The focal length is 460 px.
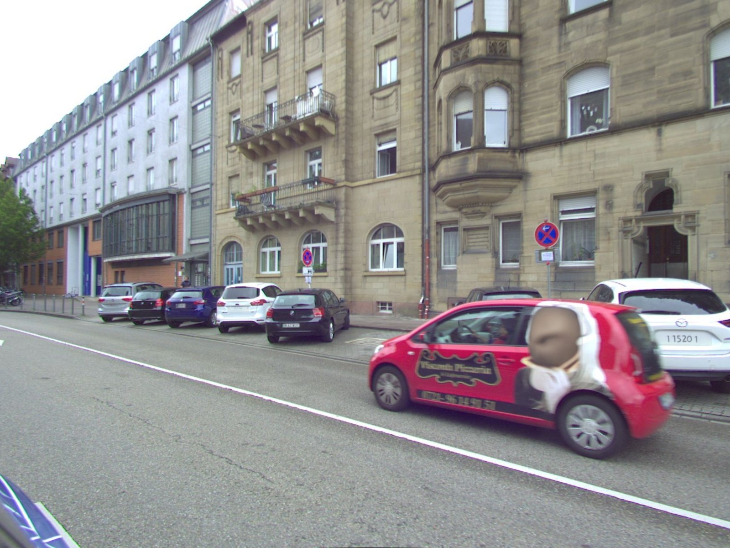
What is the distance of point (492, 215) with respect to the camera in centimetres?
1495

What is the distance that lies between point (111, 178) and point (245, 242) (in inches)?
858

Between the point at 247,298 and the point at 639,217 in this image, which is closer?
the point at 639,217

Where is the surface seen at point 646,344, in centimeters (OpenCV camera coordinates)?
(247, 60, 393)

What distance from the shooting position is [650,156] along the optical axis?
1188 centimetres

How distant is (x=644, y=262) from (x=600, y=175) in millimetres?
3716

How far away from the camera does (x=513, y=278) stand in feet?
47.4

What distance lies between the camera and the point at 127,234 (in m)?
33.5

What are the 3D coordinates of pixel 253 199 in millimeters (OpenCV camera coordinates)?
(-5738, -3732, 23672)

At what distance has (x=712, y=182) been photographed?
11.0 meters

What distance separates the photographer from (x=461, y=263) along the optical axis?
15.7 m

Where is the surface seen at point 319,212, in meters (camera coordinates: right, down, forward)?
(-1.88, -2.47, 18.91)

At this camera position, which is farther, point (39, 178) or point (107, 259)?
point (39, 178)

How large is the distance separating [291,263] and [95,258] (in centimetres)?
2952

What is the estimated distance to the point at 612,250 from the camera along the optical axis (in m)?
12.5

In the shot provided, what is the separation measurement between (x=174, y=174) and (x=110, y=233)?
940 centimetres

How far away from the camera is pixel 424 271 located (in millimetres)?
16713

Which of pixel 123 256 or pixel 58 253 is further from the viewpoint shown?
pixel 58 253

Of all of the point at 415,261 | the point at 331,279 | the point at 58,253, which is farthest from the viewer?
the point at 58,253

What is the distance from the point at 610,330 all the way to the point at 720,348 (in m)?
0.81

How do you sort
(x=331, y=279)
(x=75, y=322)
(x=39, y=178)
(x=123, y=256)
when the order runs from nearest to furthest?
1. (x=331, y=279)
2. (x=75, y=322)
3. (x=123, y=256)
4. (x=39, y=178)

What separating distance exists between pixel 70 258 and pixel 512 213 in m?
47.5

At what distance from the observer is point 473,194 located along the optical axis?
1455 cm
